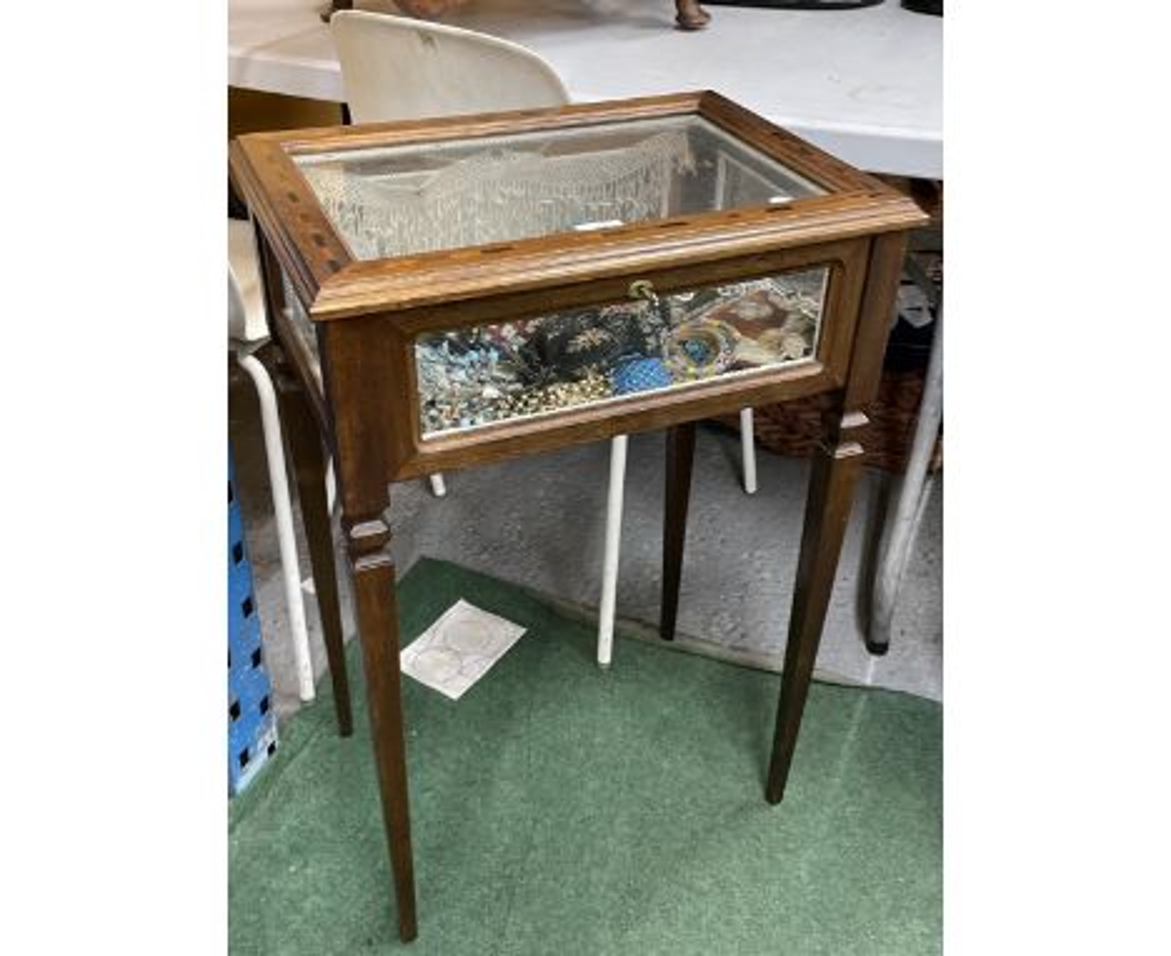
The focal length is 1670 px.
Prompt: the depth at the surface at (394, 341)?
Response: 134.8 cm

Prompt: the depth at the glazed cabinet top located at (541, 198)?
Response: 155.4 cm

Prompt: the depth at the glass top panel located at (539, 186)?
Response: 156.5 cm

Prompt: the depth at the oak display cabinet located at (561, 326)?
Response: 145.4 cm

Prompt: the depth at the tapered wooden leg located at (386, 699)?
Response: 154.9 cm

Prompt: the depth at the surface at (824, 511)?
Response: 165.4 cm

